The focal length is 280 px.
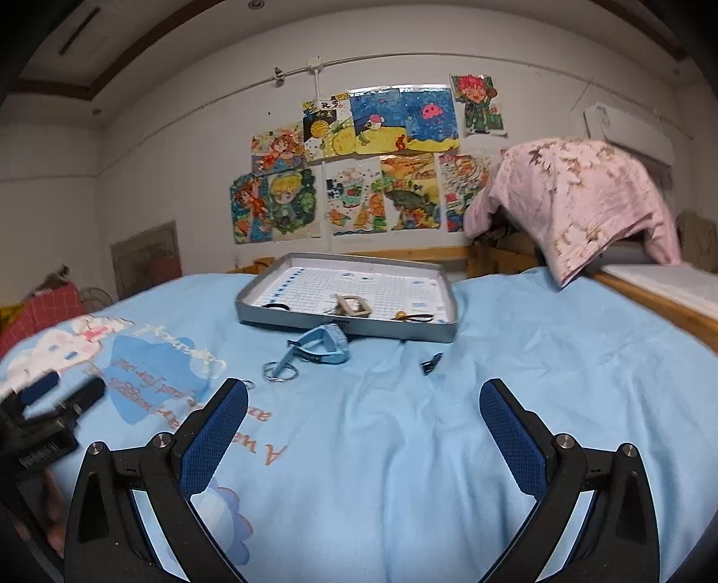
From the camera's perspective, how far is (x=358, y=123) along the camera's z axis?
1134mm

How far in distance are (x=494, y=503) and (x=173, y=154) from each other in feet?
6.79

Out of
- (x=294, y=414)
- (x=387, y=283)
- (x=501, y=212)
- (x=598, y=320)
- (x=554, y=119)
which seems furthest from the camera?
(x=554, y=119)

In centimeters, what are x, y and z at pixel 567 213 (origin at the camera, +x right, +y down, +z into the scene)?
(40.2, -17.3, 40.8)

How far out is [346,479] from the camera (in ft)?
0.53

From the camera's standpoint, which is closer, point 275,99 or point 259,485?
point 259,485

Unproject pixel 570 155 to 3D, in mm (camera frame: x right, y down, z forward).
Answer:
(483, -341, 435)

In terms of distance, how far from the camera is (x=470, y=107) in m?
1.03

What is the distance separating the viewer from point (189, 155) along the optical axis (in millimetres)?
1289

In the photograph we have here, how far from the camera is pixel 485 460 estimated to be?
6.30 inches

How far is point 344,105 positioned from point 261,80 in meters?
0.56

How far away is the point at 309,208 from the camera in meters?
1.28

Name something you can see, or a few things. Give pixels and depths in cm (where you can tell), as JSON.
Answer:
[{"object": "shallow grey tray", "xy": [346, 330], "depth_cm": 39.5}, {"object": "small dark clip", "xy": [431, 362], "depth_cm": 32.4}, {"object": "blue strap", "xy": [321, 348], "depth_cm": 38.4}, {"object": "pink flowered blanket", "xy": [579, 197], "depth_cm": 40.0}, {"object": "blue bedspread", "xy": [516, 341], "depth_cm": 29.6}, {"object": "wooden bed rail", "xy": [404, 254]}]

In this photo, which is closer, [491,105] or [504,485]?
[504,485]

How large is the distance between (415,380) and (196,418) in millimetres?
250

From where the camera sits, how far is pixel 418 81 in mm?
1026

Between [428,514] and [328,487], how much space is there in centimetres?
6.8

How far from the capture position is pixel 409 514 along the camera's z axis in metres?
0.13
